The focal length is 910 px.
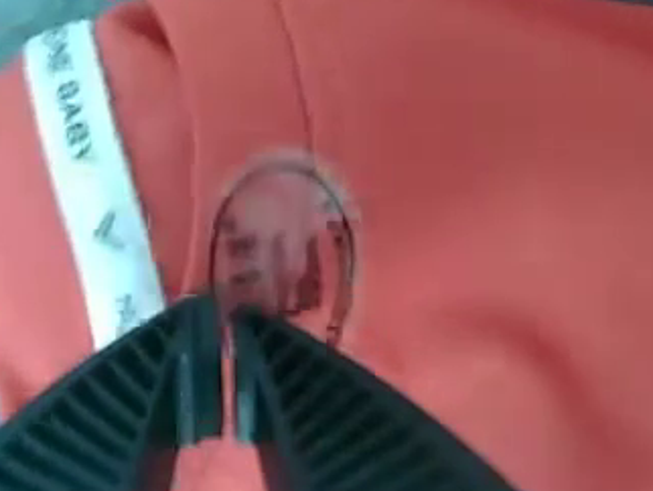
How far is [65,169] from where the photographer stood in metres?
0.142

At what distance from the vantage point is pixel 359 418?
0.352 feet

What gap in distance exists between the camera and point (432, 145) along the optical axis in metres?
0.144

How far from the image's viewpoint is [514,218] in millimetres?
147

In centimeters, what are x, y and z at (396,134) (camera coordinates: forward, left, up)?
(14.3, -1.1, 1.7)

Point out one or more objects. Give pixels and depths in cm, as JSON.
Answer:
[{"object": "white neck tape", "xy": [86, 205], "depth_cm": 14.3}]

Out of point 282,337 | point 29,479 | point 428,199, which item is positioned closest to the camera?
point 29,479

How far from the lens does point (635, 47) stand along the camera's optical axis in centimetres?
14.2

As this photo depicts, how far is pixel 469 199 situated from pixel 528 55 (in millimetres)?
24

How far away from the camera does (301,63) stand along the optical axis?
14.1cm

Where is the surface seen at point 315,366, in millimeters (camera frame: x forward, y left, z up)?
(118, 1, -15)

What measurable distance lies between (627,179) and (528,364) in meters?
0.033

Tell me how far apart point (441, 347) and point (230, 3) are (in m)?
0.064

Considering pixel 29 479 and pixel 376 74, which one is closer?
pixel 29 479

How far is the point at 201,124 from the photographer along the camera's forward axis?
14.0cm

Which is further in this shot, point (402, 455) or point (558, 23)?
point (558, 23)

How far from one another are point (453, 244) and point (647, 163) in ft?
0.107

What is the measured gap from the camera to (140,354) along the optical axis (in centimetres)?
11.7
